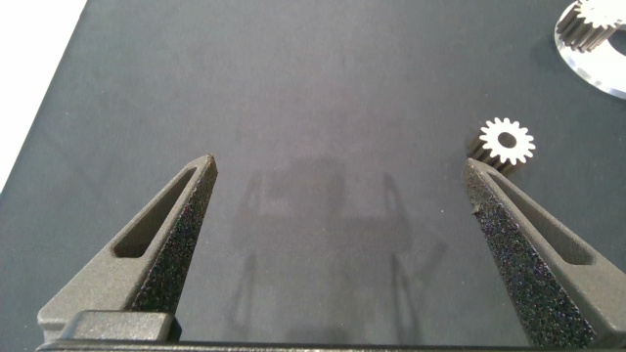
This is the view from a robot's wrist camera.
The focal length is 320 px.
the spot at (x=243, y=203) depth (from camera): 25.0 centimeters
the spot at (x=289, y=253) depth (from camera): 23.5 centimeters
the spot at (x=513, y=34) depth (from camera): 32.7 centimeters
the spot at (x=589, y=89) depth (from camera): 29.8 centimeters
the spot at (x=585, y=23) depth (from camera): 29.0 centimeters
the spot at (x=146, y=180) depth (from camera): 25.8 centimeters
